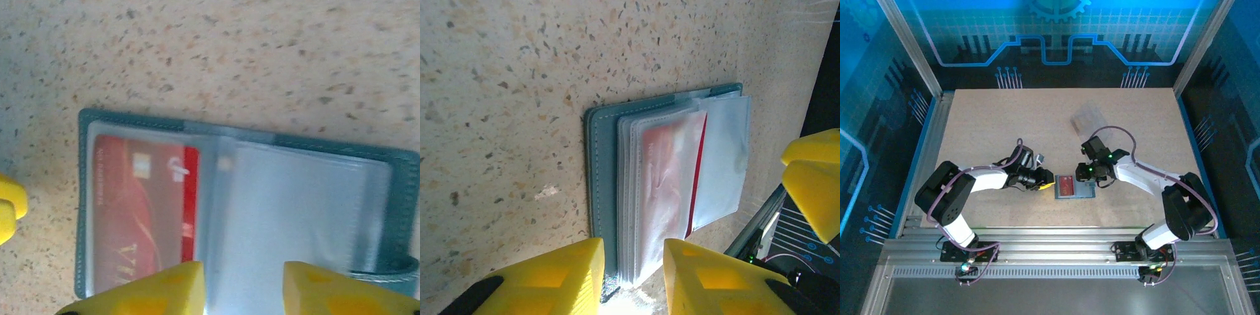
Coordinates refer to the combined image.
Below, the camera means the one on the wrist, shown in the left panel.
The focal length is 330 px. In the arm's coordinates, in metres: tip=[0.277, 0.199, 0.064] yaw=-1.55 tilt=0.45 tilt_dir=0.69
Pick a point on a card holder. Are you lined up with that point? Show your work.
Card holder: pixel (396, 202)
Going straight down, the gripper lands at: (273, 227)
Error right in the picture ≈ 0.046 m
Error up in the picture ≈ 0.012 m
Picture right, in the arm's axes = (cos(yaw), sin(yaw)) = (cos(-1.55), sin(-1.55)) = (0.021, -1.000)
Picture up, in the arm's axes = (-sin(yaw), cos(yaw)) = (1.000, 0.021)
Move = error right × picture right + error up × picture up = 0.046 × (0.021, -1.000) + 0.012 × (1.000, 0.021) = (0.013, -0.046) m
New position = tip + move = (0.277, 0.199) + (0.013, -0.046) = (0.290, 0.153) m
Length of the move = √(0.013² + (-0.046)²) = 0.048 m
Lined up (within 0.02 m)? 0.048 ≥ 0.02, so no
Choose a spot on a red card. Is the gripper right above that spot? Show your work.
Red card: pixel (141, 211)
Going straight down, the gripper lands at: (273, 227)
Error right in the picture ≈ -0.059 m
Error up in the picture ≈ 0.004 m
Picture right, in the arm's axes = (cos(yaw), sin(yaw)) = (cos(-1.55), sin(-1.55)) = (0.021, -1.000)
Picture up, in the arm's axes = (-sin(yaw), cos(yaw)) = (1.000, 0.021)
Move = error right × picture right + error up × picture up = -0.059 × (0.021, -1.000) + 0.004 × (1.000, 0.021) = (0.003, 0.059) m
New position = tip + move = (0.277, 0.199) + (0.003, 0.059) = (0.280, 0.258) m
Length of the move = √(0.003² + 0.059²) = 0.059 m
Lined up (within 0.02 m)? 0.059 ≥ 0.02, so no
